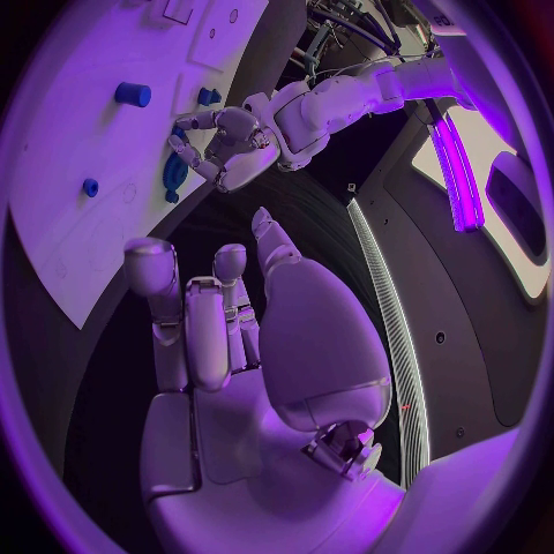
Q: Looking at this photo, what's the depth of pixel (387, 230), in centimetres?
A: 168.7 centimetres
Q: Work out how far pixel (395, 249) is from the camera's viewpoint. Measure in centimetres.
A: 150.8 centimetres
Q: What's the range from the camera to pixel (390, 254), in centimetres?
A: 155.7 centimetres
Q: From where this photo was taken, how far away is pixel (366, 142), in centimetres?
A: 192.3 centimetres
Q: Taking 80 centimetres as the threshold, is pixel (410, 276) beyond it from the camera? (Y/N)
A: Y
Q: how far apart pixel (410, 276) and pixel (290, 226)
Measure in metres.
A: 1.328 metres
